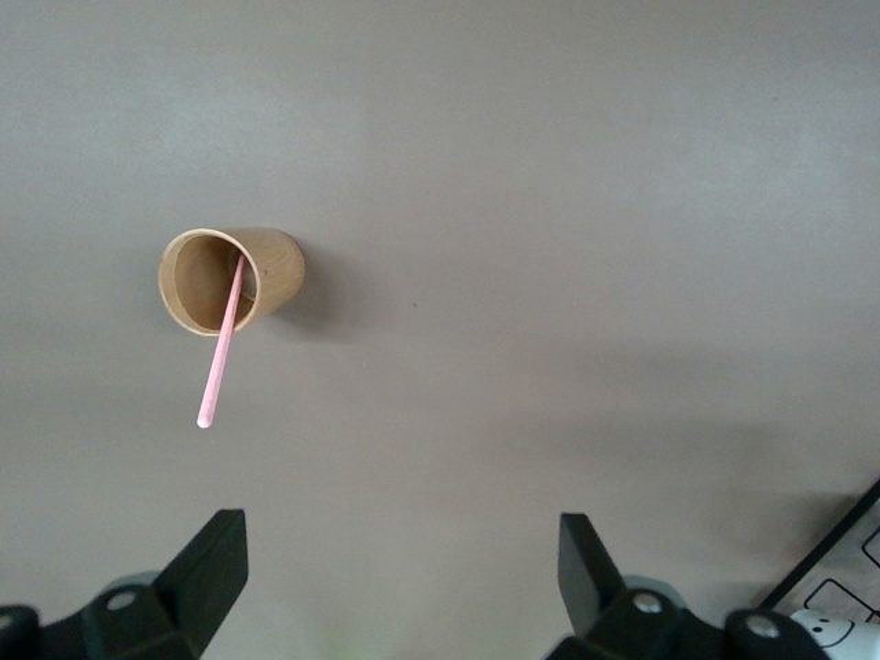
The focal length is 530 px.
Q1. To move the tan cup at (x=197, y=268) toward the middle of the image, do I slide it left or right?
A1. right

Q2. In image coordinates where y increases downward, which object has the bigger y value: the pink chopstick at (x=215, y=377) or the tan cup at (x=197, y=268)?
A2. the pink chopstick

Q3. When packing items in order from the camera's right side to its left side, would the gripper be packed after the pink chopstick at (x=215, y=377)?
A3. no

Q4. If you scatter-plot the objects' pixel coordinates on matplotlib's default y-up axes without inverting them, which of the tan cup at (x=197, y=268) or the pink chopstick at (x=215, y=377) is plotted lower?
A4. the tan cup

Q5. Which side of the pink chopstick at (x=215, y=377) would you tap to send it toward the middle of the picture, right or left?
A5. left

